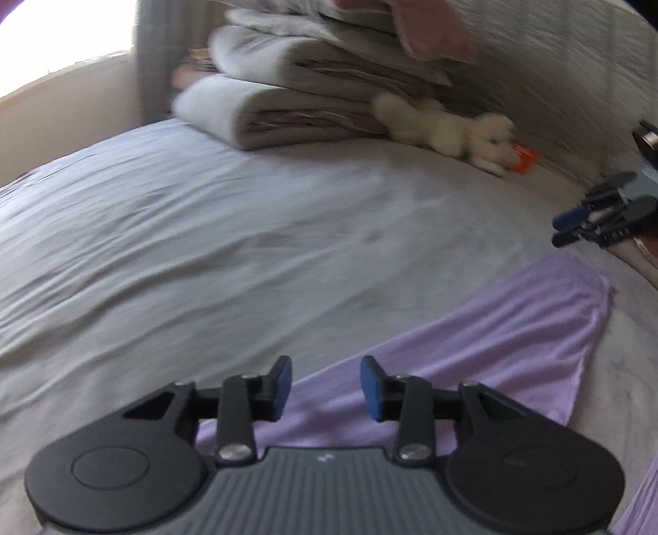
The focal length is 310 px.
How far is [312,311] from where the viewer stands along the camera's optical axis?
221mm

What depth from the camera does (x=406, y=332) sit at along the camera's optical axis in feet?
0.69

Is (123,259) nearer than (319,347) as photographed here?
No

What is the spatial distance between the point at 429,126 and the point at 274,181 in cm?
35.7

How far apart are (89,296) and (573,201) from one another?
0.79 metres

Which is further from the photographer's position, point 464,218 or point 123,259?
point 464,218

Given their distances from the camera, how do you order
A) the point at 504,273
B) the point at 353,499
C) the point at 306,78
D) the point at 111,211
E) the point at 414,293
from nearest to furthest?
1. the point at 353,499
2. the point at 414,293
3. the point at 504,273
4. the point at 111,211
5. the point at 306,78

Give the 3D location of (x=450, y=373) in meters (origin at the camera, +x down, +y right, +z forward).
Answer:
(0.053, 0.081, 0.182)

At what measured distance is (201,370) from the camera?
176 millimetres

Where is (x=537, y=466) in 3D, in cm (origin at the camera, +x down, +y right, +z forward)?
(3.9, 4.7, 4.7)

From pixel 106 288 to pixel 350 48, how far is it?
1.803 ft

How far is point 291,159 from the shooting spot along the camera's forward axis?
48.5 cm

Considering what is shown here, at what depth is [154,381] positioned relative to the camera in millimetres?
166

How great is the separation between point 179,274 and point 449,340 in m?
0.22

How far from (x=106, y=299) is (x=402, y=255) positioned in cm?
27.1

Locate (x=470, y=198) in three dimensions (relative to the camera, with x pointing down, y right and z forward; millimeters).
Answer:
(-136, 215, 403)

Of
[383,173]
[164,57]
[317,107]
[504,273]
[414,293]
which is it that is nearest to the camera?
[414,293]

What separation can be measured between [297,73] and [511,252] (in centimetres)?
48.5

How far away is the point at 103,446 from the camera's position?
5.1cm

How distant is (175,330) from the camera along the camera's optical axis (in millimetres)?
199

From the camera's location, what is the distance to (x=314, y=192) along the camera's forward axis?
37.8 centimetres

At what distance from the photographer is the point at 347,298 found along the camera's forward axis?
0.766 feet

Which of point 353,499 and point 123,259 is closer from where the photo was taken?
point 353,499
